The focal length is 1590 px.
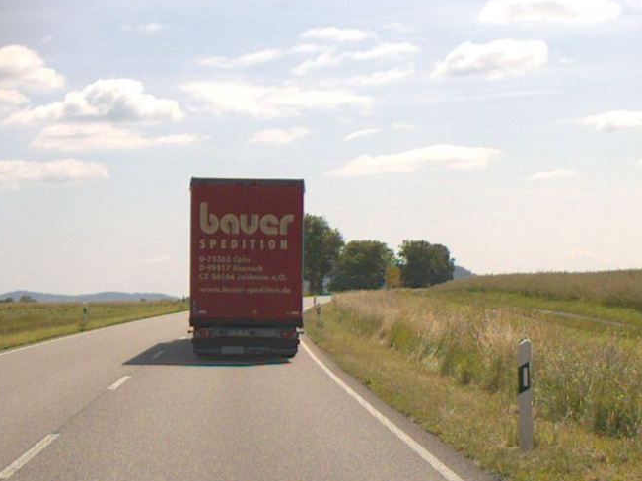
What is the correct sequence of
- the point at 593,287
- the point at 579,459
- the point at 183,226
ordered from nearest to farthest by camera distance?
the point at 579,459 → the point at 183,226 → the point at 593,287

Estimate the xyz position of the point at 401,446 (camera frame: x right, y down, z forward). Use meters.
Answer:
(0.82, 1.98, 16.13)

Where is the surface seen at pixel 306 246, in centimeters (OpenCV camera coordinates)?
(-34, 14, 3470)

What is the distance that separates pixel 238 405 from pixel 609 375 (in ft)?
17.7

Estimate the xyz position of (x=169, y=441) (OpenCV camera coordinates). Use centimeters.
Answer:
(-158, 198, 1643)

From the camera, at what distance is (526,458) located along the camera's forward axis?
1433 centimetres

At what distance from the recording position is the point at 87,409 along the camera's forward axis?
2047 cm

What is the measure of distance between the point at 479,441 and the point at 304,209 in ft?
62.7

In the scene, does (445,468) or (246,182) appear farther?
(246,182)

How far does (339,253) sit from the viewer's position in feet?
115

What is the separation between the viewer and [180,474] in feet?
43.7

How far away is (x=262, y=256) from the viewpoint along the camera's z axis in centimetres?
3495

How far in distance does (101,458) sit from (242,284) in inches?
808

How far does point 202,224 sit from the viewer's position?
34980 millimetres

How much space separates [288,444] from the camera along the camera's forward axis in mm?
16152

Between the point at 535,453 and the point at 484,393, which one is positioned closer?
the point at 535,453

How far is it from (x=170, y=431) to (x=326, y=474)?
13.9 ft

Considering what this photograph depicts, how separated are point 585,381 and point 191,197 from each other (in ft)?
54.3

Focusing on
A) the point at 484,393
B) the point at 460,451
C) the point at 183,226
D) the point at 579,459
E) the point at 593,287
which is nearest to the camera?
the point at 579,459

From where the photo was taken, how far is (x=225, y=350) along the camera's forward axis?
3498 centimetres

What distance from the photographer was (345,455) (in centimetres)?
1516

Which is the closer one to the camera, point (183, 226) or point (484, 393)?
point (484, 393)

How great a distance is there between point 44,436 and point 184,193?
18.4m
